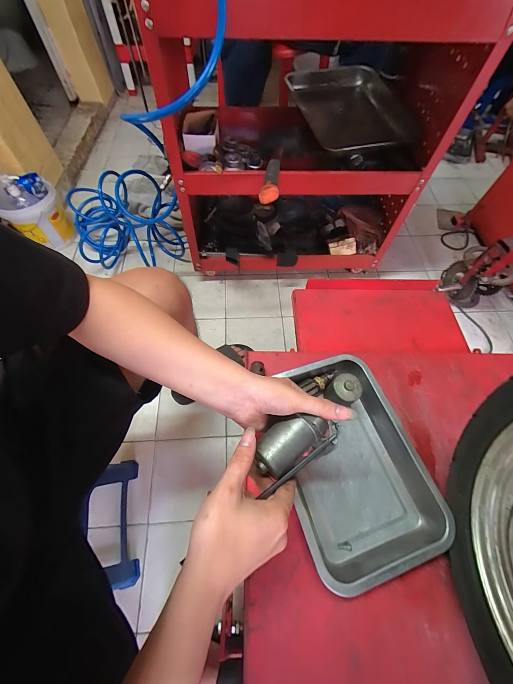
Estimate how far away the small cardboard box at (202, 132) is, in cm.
82.2
